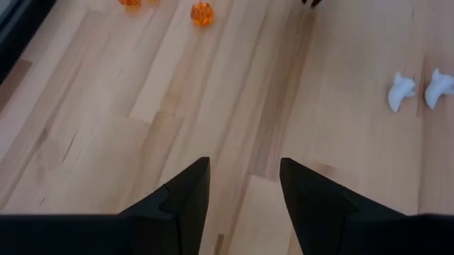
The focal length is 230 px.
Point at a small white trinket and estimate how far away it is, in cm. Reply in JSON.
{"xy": [401, 91], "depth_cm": 20.3}
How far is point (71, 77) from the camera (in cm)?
21.9
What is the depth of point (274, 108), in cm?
20.8
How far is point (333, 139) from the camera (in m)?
0.199
